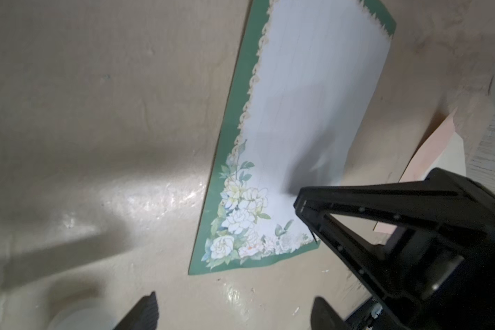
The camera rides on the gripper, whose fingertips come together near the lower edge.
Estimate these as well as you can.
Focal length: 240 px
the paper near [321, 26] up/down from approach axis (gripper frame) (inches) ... up 4
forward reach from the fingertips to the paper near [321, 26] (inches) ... 3
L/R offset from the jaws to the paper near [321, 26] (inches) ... right 2
